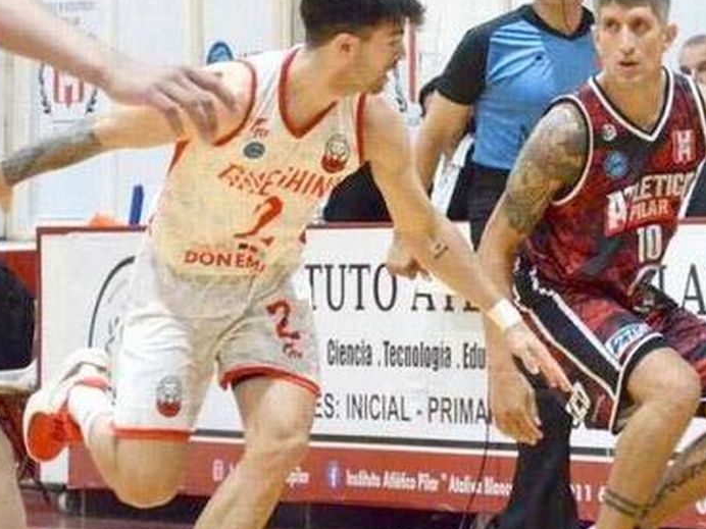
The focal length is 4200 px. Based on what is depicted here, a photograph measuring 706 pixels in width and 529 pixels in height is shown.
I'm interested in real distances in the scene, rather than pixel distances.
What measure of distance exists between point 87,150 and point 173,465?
94cm

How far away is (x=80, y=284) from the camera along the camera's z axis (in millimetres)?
19360

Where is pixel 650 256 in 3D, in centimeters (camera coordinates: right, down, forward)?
(87, -2, 1235)

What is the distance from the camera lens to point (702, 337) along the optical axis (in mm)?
12118

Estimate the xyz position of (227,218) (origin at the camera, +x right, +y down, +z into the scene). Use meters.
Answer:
(-0.33, -0.12, 11.07)

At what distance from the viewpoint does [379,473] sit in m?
17.3

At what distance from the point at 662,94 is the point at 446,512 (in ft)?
17.3

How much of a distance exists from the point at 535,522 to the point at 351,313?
2918 mm

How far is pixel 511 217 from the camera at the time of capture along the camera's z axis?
12198 millimetres

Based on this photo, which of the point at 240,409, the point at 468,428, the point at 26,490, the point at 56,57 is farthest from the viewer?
the point at 26,490

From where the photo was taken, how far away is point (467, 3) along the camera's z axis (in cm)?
2029

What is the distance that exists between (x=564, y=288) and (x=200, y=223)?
1.59 metres

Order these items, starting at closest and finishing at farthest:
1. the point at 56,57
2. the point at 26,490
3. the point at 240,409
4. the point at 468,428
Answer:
the point at 56,57, the point at 240,409, the point at 468,428, the point at 26,490

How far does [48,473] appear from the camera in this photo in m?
19.9

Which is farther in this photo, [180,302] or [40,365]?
[40,365]

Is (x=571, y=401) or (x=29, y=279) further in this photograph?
(x=29, y=279)

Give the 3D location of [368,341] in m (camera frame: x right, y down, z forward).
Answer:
(0.07, 0.32, 17.29)

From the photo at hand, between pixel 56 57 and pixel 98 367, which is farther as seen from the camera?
pixel 98 367

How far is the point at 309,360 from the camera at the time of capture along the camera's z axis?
36.5ft

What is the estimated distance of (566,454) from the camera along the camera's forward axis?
14.7m

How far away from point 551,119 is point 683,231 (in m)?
3.73

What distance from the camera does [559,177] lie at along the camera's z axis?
12185 mm

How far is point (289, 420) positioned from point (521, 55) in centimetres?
423
